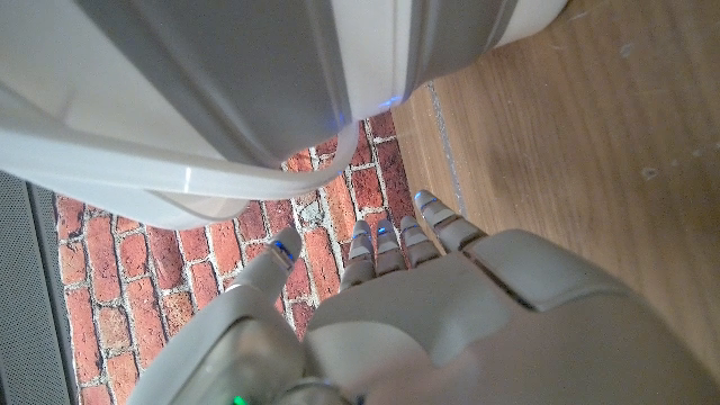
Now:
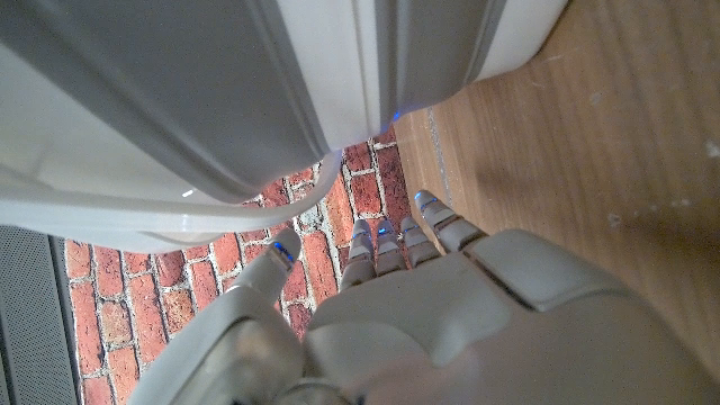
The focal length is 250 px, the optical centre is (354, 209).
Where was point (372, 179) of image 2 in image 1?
[373, 173]
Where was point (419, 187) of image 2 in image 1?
[422, 179]
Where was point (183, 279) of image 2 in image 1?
[183, 281]
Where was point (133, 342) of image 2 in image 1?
[132, 348]
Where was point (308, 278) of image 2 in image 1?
[311, 275]
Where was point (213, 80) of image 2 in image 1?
[246, 22]
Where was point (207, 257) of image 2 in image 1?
[207, 257]
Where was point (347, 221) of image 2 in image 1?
[348, 216]
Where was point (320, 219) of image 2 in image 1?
[321, 216]
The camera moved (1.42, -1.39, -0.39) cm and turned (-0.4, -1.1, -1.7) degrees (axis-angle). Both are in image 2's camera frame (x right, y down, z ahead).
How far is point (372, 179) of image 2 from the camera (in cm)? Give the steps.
Match in image 1: (373, 173)
Lens distortion: small
With the camera's turn undone = (373, 173) rotated by (0.4, 1.1, 1.7) degrees = (379, 172)
Disparity in x = 379 - 372 = 7 px, too small to triangulate
Depth ~ 56.1 cm
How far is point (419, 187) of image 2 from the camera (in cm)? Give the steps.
Match in image 1: (422, 179)
Lens distortion: small
With the camera's turn undone = (422, 179) rotated by (0.4, 1.1, 1.7) degrees = (428, 179)
Disparity in x = 428 - 419 = 9 px, too small to triangulate
Depth ~ 43.3 cm
